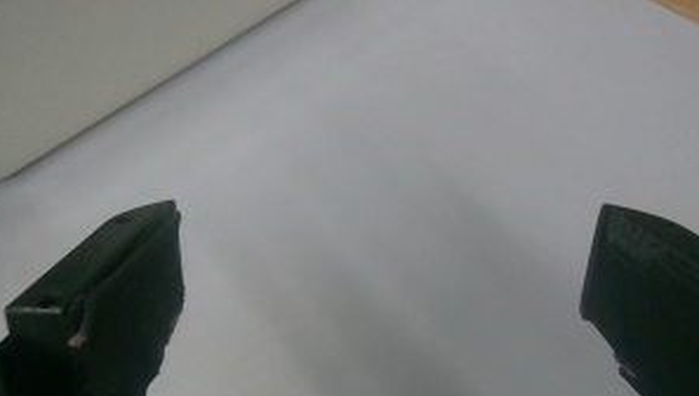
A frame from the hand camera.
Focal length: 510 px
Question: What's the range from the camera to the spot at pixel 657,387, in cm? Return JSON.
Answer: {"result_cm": 8.1}

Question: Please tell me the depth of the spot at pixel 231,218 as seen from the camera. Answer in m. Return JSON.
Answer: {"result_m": 0.249}

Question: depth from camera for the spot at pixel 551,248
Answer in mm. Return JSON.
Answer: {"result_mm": 235}

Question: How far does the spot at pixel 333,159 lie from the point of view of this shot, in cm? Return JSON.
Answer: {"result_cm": 26.5}

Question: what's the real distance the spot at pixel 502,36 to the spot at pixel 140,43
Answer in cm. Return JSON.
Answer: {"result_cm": 20.3}

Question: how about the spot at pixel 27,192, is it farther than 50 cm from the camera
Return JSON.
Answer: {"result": false}

